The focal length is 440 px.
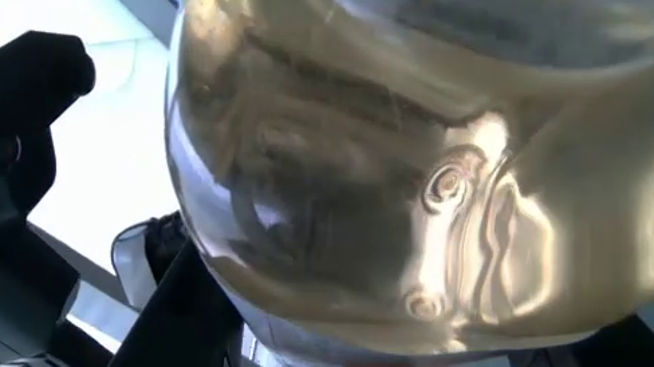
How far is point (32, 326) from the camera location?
0.891 ft

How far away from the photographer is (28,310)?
0.266 meters

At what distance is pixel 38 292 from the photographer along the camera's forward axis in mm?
268

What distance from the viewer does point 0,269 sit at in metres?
0.250

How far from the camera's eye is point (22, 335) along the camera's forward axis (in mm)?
271
